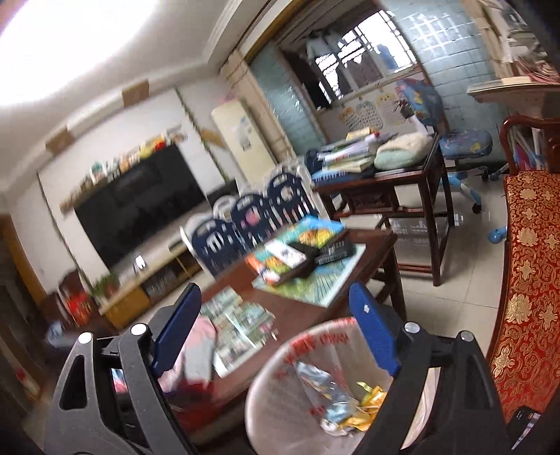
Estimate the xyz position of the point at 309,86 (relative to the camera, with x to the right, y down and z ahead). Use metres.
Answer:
(0.472, -2.092, 2.693)

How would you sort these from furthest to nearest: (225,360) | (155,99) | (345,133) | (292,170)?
(345,133)
(155,99)
(292,170)
(225,360)

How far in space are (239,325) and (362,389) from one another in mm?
322

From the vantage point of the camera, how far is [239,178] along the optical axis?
9.998ft

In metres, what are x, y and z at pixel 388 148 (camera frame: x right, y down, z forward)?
(0.377, -0.266, 0.631)

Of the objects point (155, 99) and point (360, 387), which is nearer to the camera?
point (360, 387)

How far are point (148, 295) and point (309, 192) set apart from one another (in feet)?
6.889

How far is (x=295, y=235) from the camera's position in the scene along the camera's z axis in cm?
70.9

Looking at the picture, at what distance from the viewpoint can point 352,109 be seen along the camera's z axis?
118.85 inches

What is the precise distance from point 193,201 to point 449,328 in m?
2.853

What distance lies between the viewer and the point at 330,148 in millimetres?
894

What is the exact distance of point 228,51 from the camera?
227.0 centimetres

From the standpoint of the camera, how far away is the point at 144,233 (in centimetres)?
236.3

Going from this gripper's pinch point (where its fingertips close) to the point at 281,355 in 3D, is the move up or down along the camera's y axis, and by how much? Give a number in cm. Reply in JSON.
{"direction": "down", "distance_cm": 18.9}

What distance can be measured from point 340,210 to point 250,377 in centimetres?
82.6

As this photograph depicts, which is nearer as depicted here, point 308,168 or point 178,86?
point 308,168

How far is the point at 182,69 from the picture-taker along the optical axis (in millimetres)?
2140

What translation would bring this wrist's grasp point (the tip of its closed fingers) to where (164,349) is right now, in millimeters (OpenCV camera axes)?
(-49, 15, -58)

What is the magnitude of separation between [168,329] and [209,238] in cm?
160.0

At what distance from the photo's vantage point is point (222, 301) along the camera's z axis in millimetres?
623

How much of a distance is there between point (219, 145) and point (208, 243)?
6.078 feet

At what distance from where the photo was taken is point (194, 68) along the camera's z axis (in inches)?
89.48

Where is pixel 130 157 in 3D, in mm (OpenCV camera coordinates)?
(-1894, -891, 2195)

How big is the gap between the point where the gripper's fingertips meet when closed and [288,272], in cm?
43.2

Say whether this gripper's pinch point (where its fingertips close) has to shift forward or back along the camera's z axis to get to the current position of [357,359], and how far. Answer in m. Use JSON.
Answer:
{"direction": "forward", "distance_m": 0.189}

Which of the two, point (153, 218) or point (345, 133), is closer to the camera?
point (153, 218)

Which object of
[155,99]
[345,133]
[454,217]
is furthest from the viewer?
[345,133]
